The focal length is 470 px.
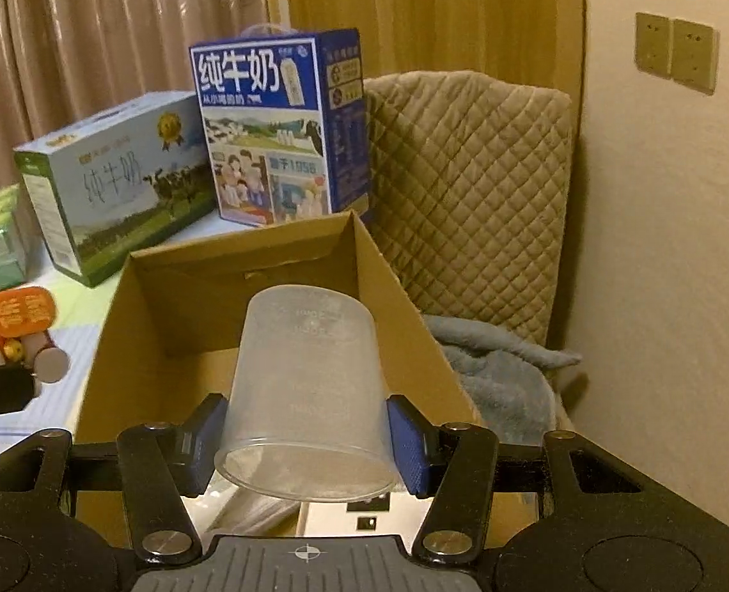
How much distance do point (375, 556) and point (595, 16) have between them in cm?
86.9

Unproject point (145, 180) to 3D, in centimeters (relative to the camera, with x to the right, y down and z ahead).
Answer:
(-30.8, -16.6, 61.7)

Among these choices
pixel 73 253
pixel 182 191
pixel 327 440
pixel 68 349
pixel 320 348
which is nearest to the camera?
pixel 327 440

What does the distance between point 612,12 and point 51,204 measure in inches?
34.92

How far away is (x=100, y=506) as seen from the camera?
0.653 feet

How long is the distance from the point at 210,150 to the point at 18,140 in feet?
4.04

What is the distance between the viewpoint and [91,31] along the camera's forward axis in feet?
3.94

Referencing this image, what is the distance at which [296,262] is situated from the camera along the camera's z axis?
1.438 ft

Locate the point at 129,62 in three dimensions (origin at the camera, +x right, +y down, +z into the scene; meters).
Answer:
(-0.724, -0.745, 1.253)

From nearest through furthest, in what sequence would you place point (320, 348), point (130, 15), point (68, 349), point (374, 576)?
point (374, 576) < point (320, 348) < point (68, 349) < point (130, 15)

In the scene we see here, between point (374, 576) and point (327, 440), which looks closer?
point (374, 576)

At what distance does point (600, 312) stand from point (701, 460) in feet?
1.14

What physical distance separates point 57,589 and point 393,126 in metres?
0.70

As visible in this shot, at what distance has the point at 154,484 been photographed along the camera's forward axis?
2.73 inches

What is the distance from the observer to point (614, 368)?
0.79m

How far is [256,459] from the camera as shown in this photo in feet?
0.40

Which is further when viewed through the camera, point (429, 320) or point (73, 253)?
point (429, 320)

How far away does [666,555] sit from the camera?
50mm

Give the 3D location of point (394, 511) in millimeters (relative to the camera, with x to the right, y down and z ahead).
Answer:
(22, 138, 287)

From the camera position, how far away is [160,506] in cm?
6.3

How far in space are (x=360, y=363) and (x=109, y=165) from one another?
56.7 centimetres

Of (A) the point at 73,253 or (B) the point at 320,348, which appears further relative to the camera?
(A) the point at 73,253

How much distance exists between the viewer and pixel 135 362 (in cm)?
35.5
